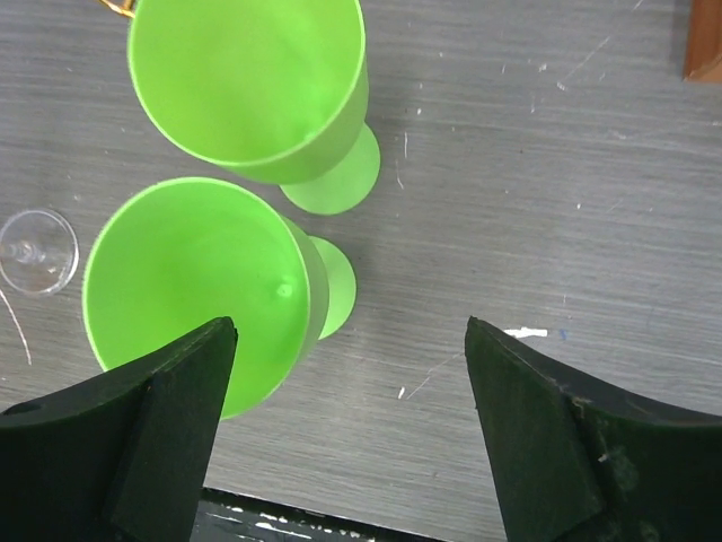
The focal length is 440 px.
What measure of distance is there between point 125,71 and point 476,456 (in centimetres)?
37.8

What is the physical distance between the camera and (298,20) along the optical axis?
0.191 m

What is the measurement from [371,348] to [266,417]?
0.091 metres

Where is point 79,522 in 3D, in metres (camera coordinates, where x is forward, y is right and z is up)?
(0.071, -0.044, -0.040)

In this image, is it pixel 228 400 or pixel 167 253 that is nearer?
pixel 228 400

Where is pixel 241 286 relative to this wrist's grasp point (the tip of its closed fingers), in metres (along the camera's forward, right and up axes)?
(0.055, -0.050, 0.013)

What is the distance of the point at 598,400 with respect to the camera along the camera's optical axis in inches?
3.12

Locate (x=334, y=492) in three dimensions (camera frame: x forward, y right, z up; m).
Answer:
(0.313, -0.014, -0.154)

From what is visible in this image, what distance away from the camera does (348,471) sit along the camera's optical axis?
311 mm

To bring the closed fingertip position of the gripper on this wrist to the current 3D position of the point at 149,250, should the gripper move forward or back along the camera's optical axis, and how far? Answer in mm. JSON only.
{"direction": "forward", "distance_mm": 24}

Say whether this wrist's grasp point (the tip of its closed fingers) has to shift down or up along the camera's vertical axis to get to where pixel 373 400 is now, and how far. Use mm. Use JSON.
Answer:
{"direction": "down", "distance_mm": 69}

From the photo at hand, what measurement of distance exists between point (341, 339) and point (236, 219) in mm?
152

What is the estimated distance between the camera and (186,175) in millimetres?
325

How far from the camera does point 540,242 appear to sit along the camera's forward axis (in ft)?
0.971

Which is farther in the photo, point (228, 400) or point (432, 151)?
point (432, 151)

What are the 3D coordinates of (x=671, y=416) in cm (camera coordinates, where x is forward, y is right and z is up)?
(6.9, 5.0, -2.2)

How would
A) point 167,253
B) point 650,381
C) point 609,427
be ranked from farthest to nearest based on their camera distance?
point 650,381, point 167,253, point 609,427

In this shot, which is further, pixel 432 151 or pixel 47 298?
pixel 47 298

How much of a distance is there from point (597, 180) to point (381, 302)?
0.540ft

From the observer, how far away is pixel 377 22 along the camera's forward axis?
308 millimetres

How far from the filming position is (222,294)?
0.203 m

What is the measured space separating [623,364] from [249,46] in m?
0.292

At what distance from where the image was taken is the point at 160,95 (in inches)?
6.43

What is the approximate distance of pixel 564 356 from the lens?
0.294 metres

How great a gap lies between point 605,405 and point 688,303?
0.273 meters

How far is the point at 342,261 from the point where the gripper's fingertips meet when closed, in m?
0.163

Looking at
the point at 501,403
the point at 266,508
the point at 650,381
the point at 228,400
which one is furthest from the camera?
the point at 266,508
